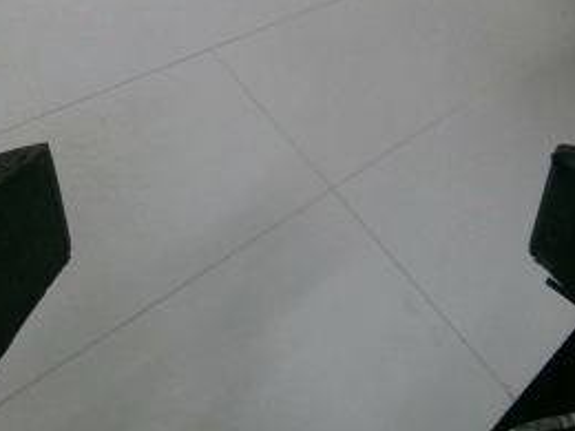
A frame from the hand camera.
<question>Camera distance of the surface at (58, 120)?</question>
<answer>0.194 m</answer>
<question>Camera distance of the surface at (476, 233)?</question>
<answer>0.220 m</answer>
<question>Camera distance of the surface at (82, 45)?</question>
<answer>0.214 m</answer>
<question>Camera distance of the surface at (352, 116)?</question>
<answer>0.234 m</answer>
